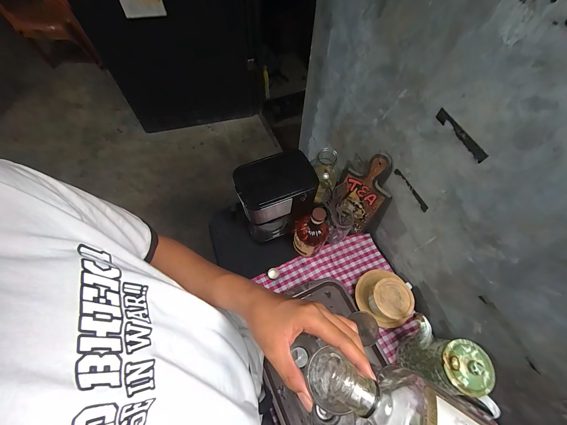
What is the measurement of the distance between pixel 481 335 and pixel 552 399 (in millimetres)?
133

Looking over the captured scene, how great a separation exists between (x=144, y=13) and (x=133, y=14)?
0.196ft

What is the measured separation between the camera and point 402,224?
694 millimetres

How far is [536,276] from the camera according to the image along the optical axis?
1.366 feet

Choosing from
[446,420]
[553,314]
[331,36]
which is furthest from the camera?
[331,36]

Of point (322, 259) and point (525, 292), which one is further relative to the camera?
point (322, 259)

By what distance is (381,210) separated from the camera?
744 millimetres

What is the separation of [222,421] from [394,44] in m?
0.697

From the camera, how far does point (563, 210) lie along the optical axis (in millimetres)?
354

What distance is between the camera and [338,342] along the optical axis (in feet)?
0.811

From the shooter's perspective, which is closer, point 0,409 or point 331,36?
point 0,409

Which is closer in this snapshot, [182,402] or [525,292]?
[182,402]

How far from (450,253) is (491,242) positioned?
0.361 ft

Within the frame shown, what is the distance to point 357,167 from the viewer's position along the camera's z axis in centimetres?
81.7

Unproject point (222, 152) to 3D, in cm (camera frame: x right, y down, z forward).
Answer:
(-47.7, -46.5, 195.9)

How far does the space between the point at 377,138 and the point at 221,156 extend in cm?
150.7

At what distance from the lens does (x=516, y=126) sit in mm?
371

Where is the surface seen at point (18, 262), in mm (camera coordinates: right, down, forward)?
(-175, 33, 166)

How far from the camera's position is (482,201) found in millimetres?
460

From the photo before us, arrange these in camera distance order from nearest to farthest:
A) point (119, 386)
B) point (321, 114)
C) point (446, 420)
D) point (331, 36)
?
1. point (119, 386)
2. point (446, 420)
3. point (331, 36)
4. point (321, 114)

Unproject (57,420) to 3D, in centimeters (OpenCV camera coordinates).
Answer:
(-13.2, 12.1, 14.7)

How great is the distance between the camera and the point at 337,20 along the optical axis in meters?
0.692

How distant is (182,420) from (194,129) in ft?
6.768
